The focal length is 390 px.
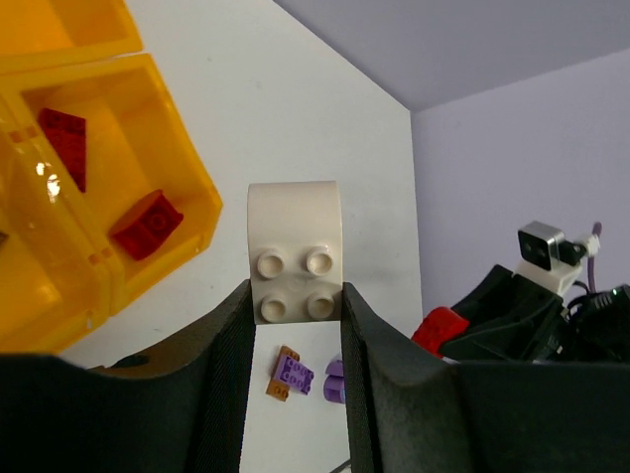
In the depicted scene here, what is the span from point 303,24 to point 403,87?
0.311 metres

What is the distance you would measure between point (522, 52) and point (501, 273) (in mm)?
539

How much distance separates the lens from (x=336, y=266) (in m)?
0.132

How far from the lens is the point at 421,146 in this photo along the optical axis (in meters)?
0.951

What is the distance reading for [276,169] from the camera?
1.776ft

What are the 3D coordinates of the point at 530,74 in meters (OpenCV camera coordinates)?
(0.449, -0.338, 0.805)

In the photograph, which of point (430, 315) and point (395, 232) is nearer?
point (430, 315)

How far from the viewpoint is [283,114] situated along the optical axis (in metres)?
0.564

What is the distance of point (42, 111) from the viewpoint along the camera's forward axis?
0.967 ft

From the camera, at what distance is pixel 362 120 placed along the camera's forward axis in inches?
29.69

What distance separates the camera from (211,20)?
1.542ft

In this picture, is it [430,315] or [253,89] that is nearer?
[430,315]

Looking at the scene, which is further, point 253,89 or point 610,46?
point 610,46

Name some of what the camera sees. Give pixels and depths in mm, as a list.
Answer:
- white brick [294,237]: 129 mm

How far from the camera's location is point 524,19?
638mm

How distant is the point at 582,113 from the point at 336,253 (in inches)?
33.38

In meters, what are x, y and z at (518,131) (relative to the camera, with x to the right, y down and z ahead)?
(0.434, -0.223, 0.824)

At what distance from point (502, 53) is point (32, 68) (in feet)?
2.504
